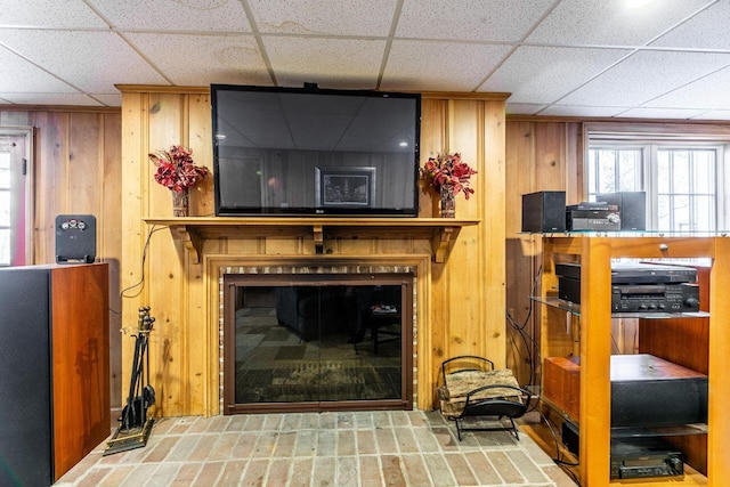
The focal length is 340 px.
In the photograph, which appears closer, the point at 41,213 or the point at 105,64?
the point at 105,64

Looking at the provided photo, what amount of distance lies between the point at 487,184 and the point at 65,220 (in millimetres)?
2932

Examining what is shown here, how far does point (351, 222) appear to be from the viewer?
7.37 ft

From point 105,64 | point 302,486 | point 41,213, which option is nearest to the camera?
point 302,486

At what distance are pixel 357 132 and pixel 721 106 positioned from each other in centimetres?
297

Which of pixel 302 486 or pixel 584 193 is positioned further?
pixel 584 193

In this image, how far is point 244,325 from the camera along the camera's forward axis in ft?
8.14

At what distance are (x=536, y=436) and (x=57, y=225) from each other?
11.4 ft

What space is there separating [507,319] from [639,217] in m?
1.23

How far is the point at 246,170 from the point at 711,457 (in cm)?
315

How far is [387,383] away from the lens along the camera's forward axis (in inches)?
100

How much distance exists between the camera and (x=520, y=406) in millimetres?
2135

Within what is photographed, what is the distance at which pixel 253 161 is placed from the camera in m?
2.23

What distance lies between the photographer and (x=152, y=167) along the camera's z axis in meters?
2.43

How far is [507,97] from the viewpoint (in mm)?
2541

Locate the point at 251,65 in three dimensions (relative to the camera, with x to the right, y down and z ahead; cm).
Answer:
(-70, -110, 212)

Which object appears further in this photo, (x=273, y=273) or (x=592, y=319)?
(x=273, y=273)

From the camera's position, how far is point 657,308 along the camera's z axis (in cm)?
194

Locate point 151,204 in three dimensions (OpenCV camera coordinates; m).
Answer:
(-1.52, -0.28, 2.43)

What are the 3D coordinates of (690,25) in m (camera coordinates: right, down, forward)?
(1.63, -1.09, 1.71)

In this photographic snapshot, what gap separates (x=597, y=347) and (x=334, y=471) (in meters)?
1.58

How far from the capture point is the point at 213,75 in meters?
2.25

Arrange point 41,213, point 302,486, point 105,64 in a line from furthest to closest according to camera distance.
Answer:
1. point 41,213
2. point 105,64
3. point 302,486
